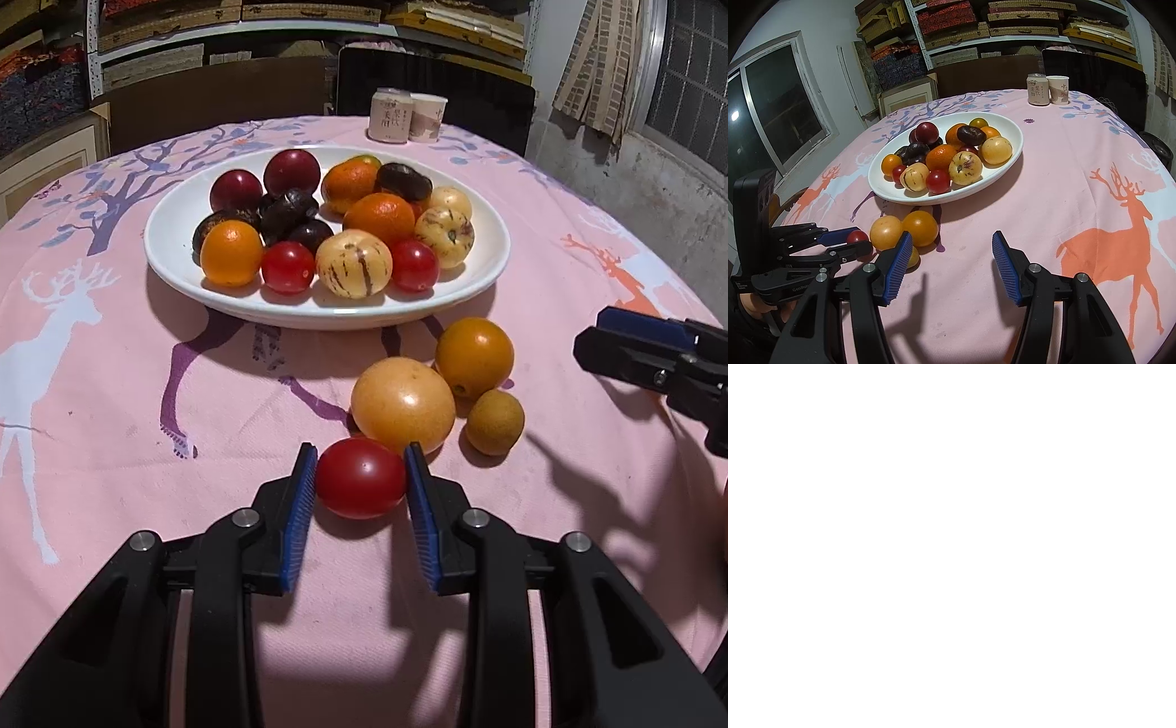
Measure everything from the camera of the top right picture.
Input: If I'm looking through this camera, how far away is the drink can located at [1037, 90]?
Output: 14.6 inches
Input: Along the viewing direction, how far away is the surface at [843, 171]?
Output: 14.4 inches
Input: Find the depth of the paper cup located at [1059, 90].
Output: 13.9 inches
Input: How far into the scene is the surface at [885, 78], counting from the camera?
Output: 54.6 inches
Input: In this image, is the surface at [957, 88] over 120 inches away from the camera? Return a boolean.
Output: false
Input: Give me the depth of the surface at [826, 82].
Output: 36.7 inches
